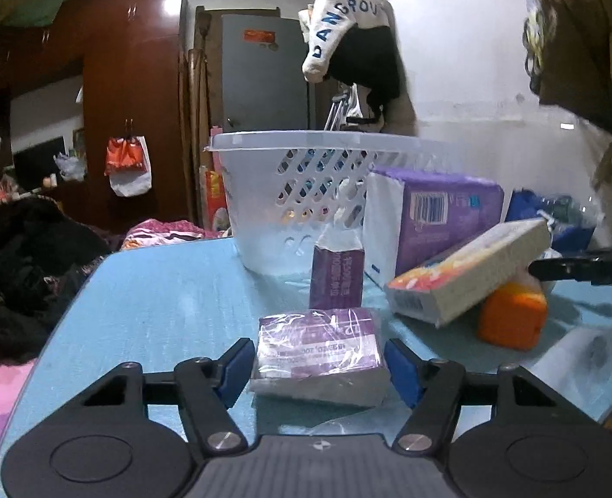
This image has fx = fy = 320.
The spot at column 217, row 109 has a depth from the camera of 246.0 centimetres.
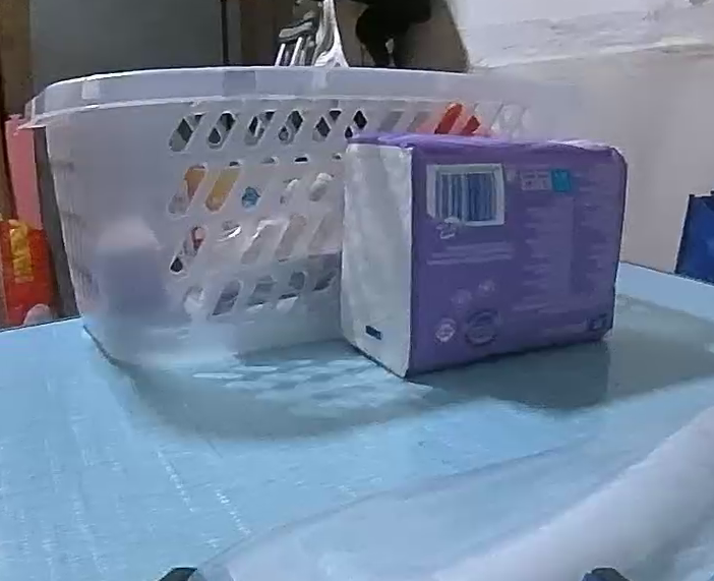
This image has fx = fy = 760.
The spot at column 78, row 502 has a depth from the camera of 21.4 centimetres.
